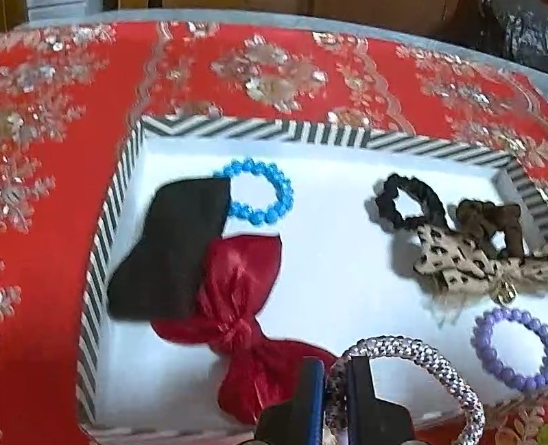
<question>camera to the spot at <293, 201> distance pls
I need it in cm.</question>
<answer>30.8 cm</answer>
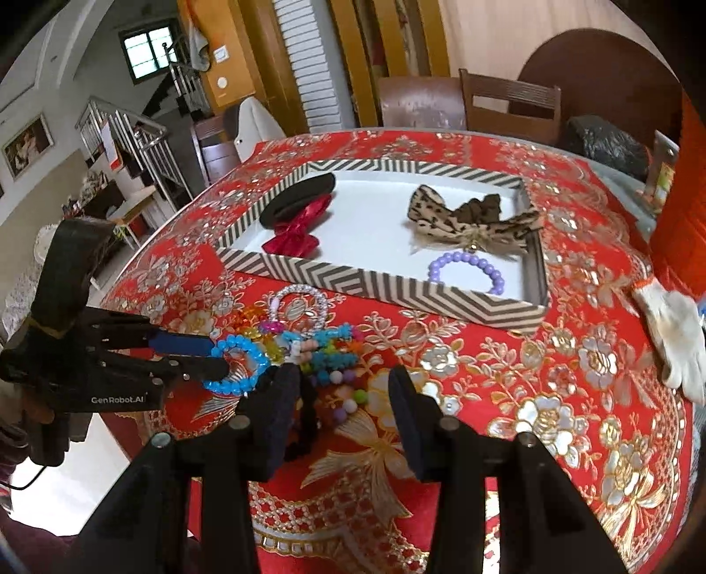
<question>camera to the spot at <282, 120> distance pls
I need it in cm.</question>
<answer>108.5 cm</answer>
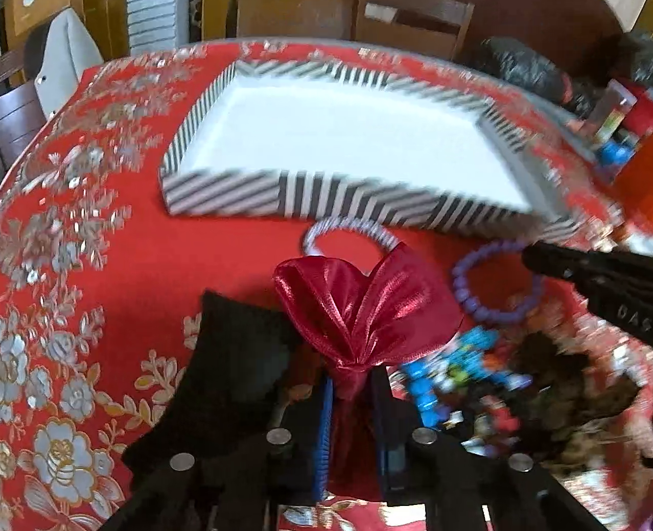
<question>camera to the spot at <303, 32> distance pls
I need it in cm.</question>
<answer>79.4 cm</answer>
